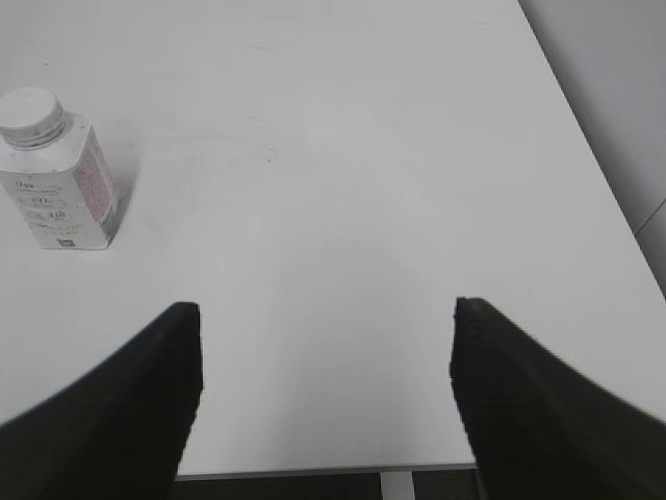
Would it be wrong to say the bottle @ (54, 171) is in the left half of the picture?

No.

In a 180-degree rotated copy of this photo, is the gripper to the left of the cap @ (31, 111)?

Yes.

